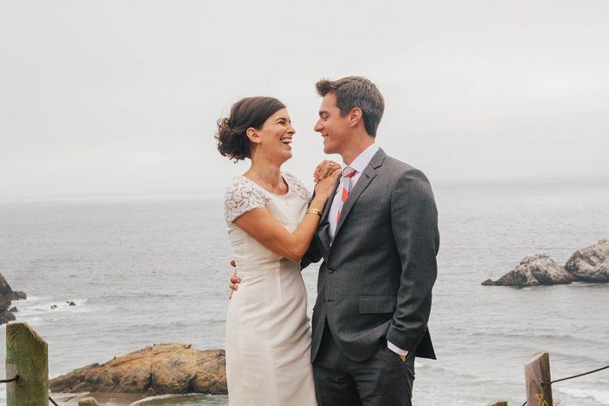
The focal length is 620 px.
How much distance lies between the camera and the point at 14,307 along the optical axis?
51.8 m

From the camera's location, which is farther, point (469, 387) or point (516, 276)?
point (516, 276)

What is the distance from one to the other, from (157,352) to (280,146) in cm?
2653

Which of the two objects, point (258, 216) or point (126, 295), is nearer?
point (258, 216)

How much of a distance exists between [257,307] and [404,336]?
858 mm

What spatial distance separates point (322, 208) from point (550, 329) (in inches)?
1987

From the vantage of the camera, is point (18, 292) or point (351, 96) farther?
point (18, 292)

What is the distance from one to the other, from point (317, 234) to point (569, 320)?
51447mm

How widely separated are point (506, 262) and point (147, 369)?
193 ft

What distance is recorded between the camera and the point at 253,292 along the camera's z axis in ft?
11.0

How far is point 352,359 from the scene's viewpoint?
2.99 metres

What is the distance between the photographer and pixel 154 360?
27.7m

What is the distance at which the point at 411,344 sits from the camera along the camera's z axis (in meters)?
2.91

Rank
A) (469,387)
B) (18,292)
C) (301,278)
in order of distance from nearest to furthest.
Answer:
1. (301,278)
2. (469,387)
3. (18,292)

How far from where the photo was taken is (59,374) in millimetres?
39250

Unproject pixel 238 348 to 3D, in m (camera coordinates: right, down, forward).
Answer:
(-0.35, 0.78, 3.31)

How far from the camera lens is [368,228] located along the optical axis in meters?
3.01

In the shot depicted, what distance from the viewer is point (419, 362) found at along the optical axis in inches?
1517

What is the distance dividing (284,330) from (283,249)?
1.43ft

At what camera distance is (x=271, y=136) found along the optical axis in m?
3.45

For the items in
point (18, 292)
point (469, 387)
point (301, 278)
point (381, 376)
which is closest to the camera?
point (381, 376)

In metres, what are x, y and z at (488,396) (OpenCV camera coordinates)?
(9.52, 10.04, 31.88)

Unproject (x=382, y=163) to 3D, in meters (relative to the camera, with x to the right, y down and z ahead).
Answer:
(0.40, -0.20, 3.17)
